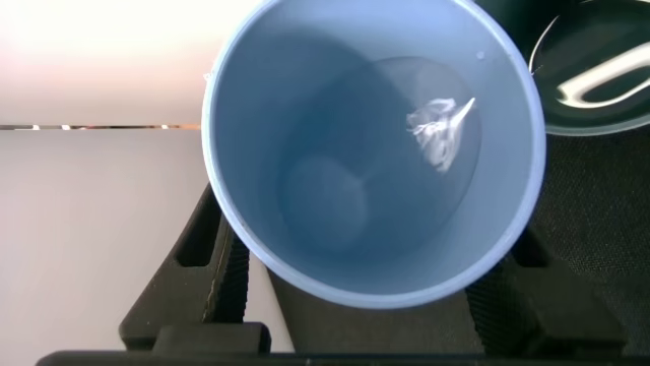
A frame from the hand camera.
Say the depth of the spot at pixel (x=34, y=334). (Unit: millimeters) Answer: 270 millimeters.
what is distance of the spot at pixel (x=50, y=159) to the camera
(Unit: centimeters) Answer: 33.0 centimeters.
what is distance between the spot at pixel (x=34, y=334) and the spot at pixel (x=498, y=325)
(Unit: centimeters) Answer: 35.1 centimeters.
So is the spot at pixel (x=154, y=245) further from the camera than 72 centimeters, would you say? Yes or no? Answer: No.
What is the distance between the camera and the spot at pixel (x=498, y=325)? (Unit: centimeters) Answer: 8.0 centimeters.
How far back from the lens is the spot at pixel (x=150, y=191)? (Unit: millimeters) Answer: 341 millimeters.
